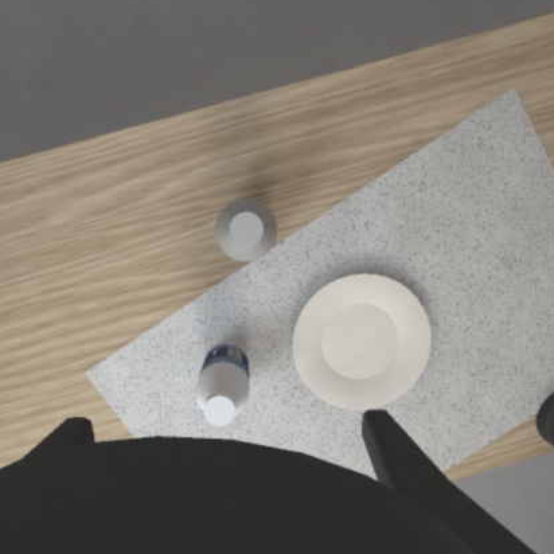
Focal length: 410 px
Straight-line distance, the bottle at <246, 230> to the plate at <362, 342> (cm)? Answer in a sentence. The real-world distance between the bottle at <246, 230> and the plate at <362, 342> is approximately 26 centimeters.
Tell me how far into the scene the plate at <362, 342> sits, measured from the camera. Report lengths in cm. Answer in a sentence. The distance between the camera and the plate at <362, 342> comes out to 54 centimeters.
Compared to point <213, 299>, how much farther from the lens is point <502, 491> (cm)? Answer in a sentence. Subtracting the depth of point <213, 299> from that of point <502, 491> gives 81 centimeters.
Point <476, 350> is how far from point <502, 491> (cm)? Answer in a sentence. The distance from point <502, 491> to point <476, 350> is 111 centimeters.
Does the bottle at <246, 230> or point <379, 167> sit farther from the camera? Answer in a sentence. Seen from the camera, of the bottle at <246, 230> and point <379, 167> the further one is point <379, 167>.
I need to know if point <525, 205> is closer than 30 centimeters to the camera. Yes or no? No.
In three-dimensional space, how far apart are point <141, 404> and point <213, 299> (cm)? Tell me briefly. Straight-line distance, point <141, 404> to point <213, 299>: 17 centimeters.
